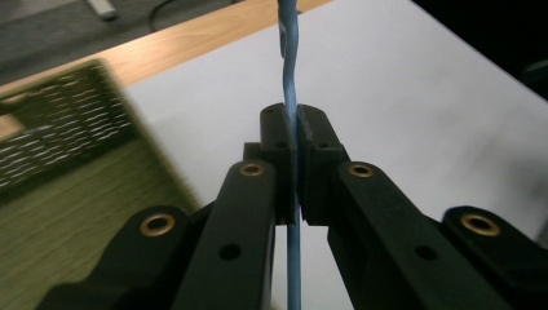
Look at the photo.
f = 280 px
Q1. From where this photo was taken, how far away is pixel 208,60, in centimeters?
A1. 42.7 centimeters

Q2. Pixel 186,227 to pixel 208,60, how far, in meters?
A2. 0.405 meters

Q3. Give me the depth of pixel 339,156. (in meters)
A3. 0.087 meters

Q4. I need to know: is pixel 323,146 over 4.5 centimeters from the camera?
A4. yes

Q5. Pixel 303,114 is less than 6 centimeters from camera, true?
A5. no

